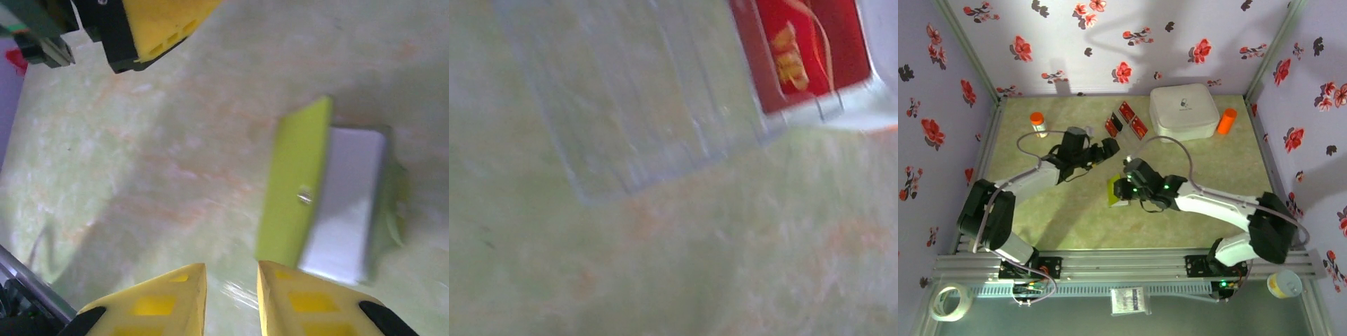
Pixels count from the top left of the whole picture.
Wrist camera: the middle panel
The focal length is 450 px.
Q: Pixel (837,69) is how far from the camera?
Options: 33 cm | 22 cm | 14 cm | 9 cm
A: 22 cm
Q: Pixel (698,203) is how far from the camera?
Options: 17 cm | 48 cm | 29 cm | 10 cm
A: 29 cm
Q: Pixel (574,153) is how far from the camera?
Options: 23 cm | 8 cm | 13 cm | 4 cm
A: 23 cm
Q: Pixel (543,37) is how far from the camera?
Options: 22 cm | 32 cm
A: 22 cm
